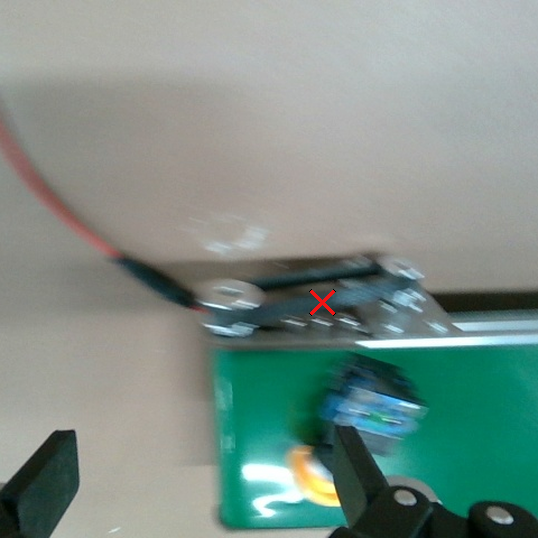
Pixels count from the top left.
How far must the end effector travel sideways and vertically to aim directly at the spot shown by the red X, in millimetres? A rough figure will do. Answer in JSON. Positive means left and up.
{"left_mm": -56, "up_mm": 41}

